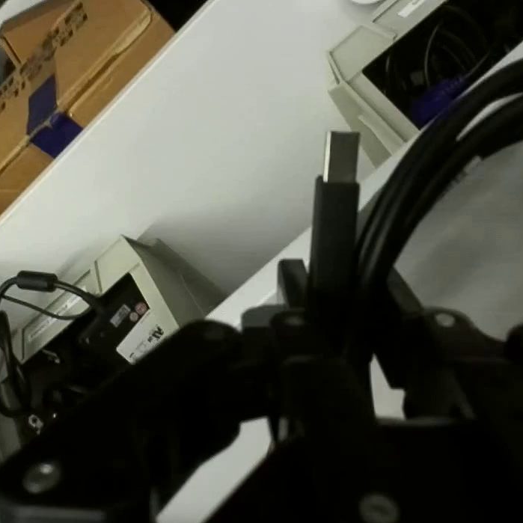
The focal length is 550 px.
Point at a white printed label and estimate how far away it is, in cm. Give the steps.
Pixel: (147, 334)
Edge pixels: (126, 358), (156, 322)
Size in pixels = √((156 - 126)² + (358 - 322)²) = 47 px
True size ≈ 4.4 cm
Depth = focal length · true size / size in pixels = 550 · 4.4 / 47 = 51.5 cm
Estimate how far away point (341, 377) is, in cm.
9.8
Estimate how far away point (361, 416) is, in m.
0.088
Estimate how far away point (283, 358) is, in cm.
11.1
